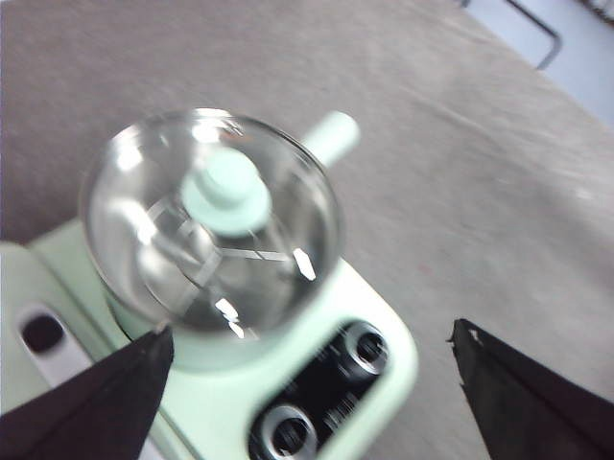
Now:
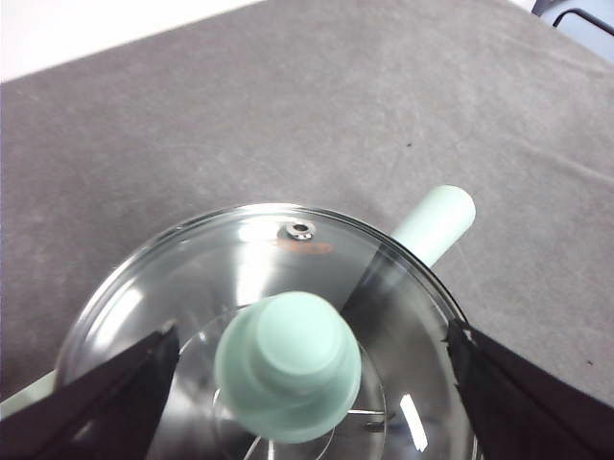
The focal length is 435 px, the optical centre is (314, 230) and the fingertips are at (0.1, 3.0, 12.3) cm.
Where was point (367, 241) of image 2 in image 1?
[278, 140]
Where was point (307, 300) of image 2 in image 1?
[237, 158]
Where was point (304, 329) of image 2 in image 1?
[234, 172]
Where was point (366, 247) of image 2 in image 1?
[277, 144]
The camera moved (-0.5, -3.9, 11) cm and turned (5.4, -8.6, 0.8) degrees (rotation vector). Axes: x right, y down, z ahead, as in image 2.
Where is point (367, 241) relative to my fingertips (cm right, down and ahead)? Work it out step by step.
Same point in image 1: (278, 140)
Lens distortion: small
Corrected for the turn = (278, 140) rotated by (-5.4, 8.6, -0.8) degrees = (343, 182)
Shift in y = 182 - 241 = -59 px
Pixels from centre = 182 - 230 = -48 px
Depth = (focal length × move down - pixels from centre × move ahead) / shift = (435 × (-3.9) - (-48) × 11) / (-59) = (-1696.5 - (-528)) / (-59) = -1168.5 / (-59) = 19.8 cm
Right of the camera = (x - centre x) × depth / focal length = (367 - 314) × 19.8 / 435 = 2.4 cm
Down from the camera = (y - centre y) × depth / focal length = (241 - 230) × 19.8 / 435 = 0.5 cm
From the fingertips = (right, down, depth) - fingertips = (2.4, 0.5, 19.8) - (0.1, 3.0, 12.3) = (2.3, -2.5, 7.5) cm
If I closed now, would that point be between the fingertips? no
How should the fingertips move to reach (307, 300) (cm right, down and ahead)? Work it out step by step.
Same point in image 1: (237, 158)
Lens distortion: small
Corrected for the turn = (237, 158) rotated by (-5.4, 8.6, -0.8) degrees = (303, 201)
Shift in y = 201 - 300 = -99 px
Pixels from centre = 201 - 230 = -29 px
Depth = (focal length × move down - pixels from centre × move ahead) / shift = (435 × (-3.9) - (-29) × 11) / (-99) = (-1696.5 - (-319)) / (-99) = -1377.5 / (-99) = 13.9 cm
Right of the camera = (x - centre x) × depth / focal length = (307 - 314) × 13.9 / 435 = -0.2 cm
Down from the camera = (y - centre y) × depth / focal length = (300 - 230) × 13.9 / 435 = 2.2 cm
From the fingertips = (right, down, depth) - fingertips = (-0.2, 2.2, 13.9) - (0.1, 3.0, 12.3) = (-0.3, -0.8, 1.6) cm
If I closed now, would that point be between the fingertips? no
